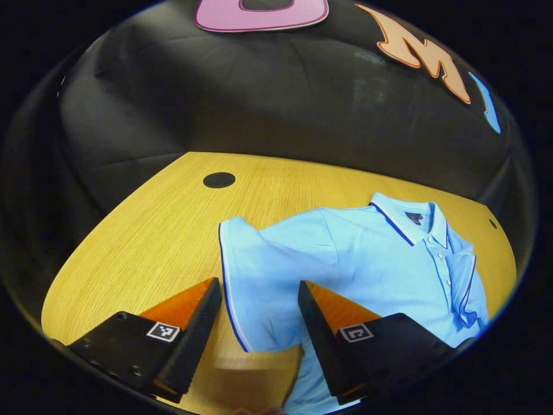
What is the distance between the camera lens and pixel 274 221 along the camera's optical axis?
0.215 metres

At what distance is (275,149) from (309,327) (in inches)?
13.59

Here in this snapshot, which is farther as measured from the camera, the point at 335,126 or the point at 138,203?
the point at 335,126

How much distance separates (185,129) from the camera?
33.0cm

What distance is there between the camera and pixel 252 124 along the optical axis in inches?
12.73

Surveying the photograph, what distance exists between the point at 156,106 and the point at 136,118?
63 mm

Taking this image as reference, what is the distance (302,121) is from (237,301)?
13.18 inches

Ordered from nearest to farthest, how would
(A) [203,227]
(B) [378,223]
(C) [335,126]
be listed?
(A) [203,227] < (B) [378,223] < (C) [335,126]

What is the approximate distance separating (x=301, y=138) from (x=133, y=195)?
1.071 feet

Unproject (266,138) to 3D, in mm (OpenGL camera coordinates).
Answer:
(-17, 156, -342)

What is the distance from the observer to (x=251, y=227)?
0.184m

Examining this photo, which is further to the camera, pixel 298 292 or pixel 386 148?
pixel 386 148

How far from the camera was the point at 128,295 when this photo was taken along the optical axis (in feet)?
0.352

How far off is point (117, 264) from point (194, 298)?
116 millimetres

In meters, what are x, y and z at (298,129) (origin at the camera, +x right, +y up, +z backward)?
(0.045, 0.168, -0.323)

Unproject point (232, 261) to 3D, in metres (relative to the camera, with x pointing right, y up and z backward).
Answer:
(-0.037, -0.052, -0.146)

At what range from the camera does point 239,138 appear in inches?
13.61

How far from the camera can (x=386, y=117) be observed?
0.274 metres

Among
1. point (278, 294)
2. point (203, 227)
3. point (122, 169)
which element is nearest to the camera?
point (278, 294)

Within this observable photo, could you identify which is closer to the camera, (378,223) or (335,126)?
(378,223)

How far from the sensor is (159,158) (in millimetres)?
365

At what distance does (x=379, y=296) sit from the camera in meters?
0.139

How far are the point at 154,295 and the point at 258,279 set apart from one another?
0.096m
